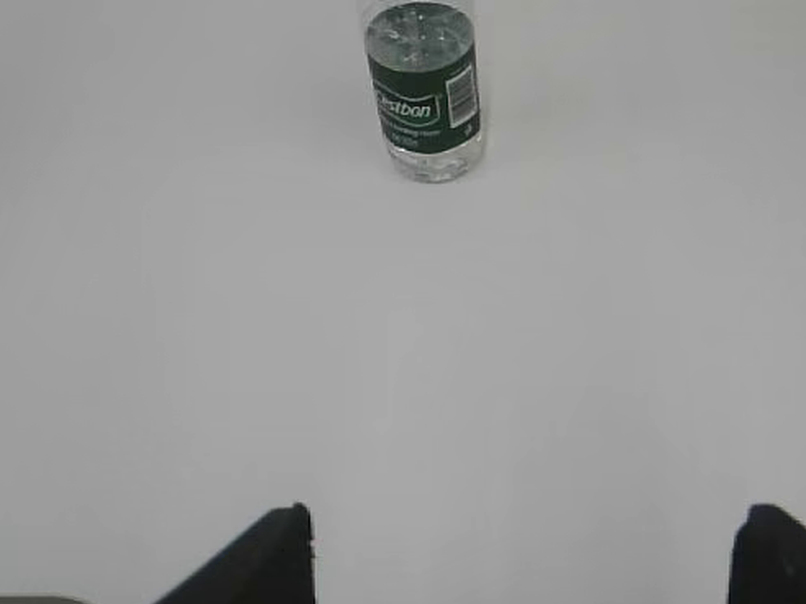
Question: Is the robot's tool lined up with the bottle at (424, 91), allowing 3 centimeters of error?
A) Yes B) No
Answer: B

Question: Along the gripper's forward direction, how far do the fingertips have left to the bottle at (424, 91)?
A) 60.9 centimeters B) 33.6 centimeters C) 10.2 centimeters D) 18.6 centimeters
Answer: B

